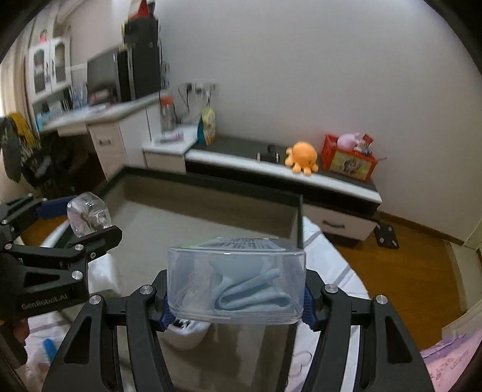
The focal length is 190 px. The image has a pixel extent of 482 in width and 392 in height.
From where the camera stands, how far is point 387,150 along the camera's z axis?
94.4 centimetres

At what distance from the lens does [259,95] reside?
0.99 meters

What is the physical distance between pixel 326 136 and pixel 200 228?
1079 mm

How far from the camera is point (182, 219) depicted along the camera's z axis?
252 mm

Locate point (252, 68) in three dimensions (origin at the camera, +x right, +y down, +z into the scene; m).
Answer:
(0.091, -0.822, 0.882)

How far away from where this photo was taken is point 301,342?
14.1 centimetres

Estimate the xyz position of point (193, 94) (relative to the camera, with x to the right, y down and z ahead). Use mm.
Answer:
(-288, -749, 1053)

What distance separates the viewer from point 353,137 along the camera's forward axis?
85.6 cm

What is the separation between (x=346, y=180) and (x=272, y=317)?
1.06 metres

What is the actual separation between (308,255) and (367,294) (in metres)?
0.10

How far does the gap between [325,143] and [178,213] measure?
1.06 m

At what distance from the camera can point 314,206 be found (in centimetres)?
94.3

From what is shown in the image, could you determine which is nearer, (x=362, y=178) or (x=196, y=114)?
(x=362, y=178)

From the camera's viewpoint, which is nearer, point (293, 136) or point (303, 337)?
point (303, 337)

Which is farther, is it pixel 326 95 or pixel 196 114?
pixel 196 114

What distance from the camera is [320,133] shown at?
1.05 meters

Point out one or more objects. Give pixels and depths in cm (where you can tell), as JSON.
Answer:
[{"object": "white cup", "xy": [188, 334], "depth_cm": 10.8}, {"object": "bottle", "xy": [89, 214], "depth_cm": 13.9}, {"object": "clear plastic box", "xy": [238, 283]}]

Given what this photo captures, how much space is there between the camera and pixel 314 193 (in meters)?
0.92
